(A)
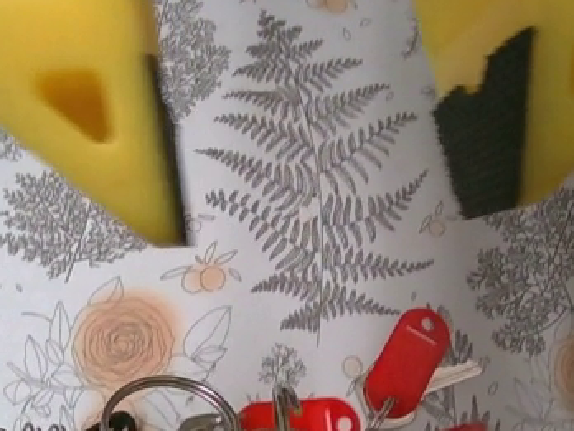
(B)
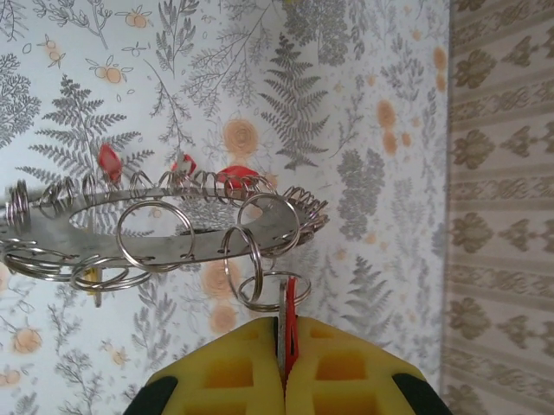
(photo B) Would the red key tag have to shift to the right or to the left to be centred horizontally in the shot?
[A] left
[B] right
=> [B]
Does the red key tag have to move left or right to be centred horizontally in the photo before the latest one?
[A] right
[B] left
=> [B]
